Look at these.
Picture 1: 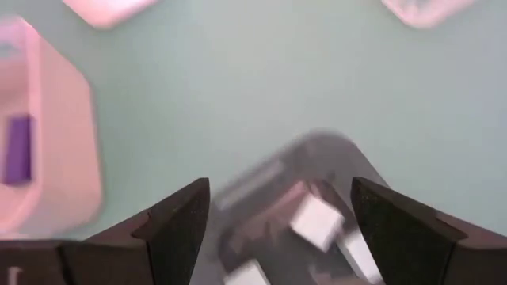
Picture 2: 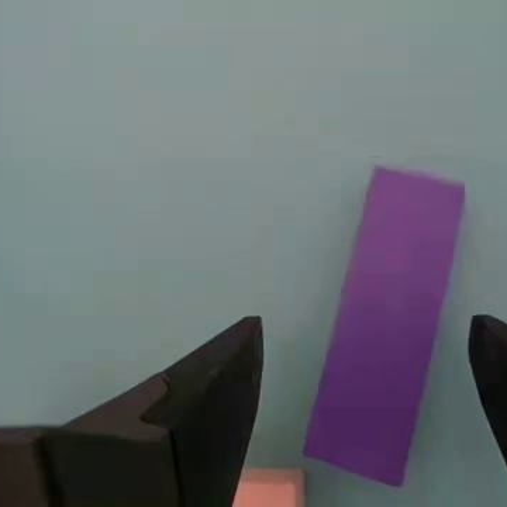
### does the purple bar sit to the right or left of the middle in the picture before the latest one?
Left

